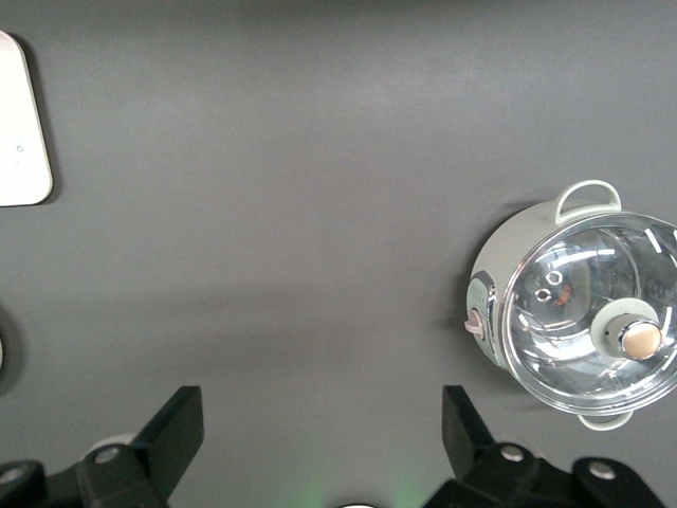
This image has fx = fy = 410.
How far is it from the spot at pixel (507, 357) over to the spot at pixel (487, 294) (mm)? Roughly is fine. approx 75 mm
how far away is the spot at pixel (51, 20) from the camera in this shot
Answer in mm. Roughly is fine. The camera is 521 mm from the spot at pixel (51, 20).
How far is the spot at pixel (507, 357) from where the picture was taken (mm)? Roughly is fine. The depth is 467 mm.
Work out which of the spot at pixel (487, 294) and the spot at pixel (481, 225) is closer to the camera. Going with the spot at pixel (487, 294).
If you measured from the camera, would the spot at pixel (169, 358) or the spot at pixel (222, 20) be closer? the spot at pixel (222, 20)
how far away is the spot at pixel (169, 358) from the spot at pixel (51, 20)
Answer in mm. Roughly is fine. About 482 mm.
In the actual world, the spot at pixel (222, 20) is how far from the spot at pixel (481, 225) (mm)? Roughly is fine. About 437 mm.
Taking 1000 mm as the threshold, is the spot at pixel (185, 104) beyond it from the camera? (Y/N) N.
